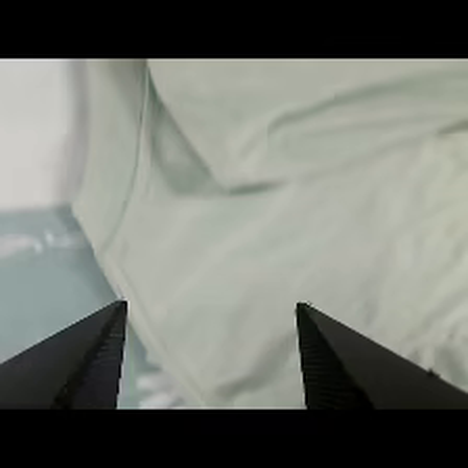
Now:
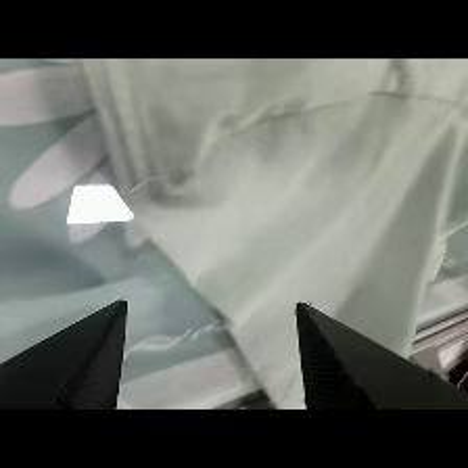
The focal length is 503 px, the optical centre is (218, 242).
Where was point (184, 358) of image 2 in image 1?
out of view
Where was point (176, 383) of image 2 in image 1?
out of view
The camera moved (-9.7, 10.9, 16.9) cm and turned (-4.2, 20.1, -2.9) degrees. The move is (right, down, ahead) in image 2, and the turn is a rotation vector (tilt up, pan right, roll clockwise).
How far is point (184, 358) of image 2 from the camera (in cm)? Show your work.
Match in image 1: out of view, so can't triangulate
Depth ~ 23.6 cm
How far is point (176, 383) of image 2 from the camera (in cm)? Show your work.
Match in image 1: out of view, so can't triangulate
Depth ~ 24.5 cm
